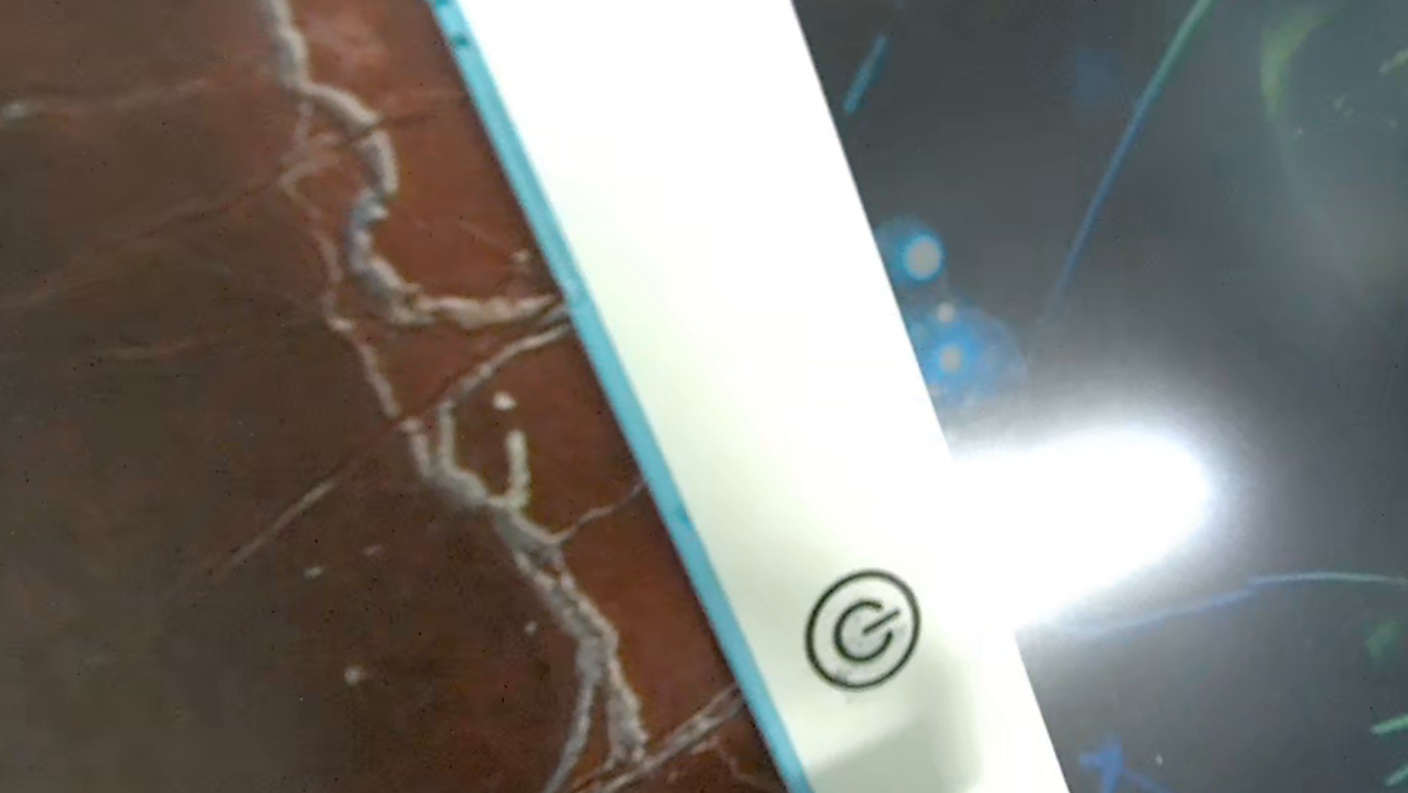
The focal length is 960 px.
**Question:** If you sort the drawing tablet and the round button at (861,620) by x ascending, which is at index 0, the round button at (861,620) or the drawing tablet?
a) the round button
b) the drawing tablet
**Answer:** a

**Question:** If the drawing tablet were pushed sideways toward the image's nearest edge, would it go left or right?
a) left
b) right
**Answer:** b

